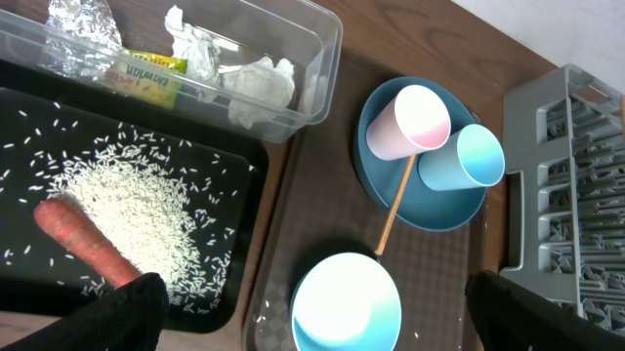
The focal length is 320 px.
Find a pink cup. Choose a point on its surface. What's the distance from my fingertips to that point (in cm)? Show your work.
Where the fingertips would meet: pixel (311, 288), depth ≈ 9.5 cm
Pink cup: pixel (408, 130), depth ≈ 35.5 cm
Ahead = object depth − fingertip depth = 35.5 − 9.5 = 26.0 cm
Right of the fingertips ≈ 10.6 cm
Down from the fingertips ≈ -8.5 cm
Distance = √(ahead² + right² + down²) = √(26.0² + 10.6² + (-8.5)²) = 29.3 cm
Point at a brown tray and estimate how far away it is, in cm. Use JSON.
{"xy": [328, 218], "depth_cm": 37.8}
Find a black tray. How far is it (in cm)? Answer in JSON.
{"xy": [33, 88], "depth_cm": 29.3}
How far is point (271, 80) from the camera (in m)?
0.357
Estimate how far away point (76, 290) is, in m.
0.274
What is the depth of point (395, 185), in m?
0.420
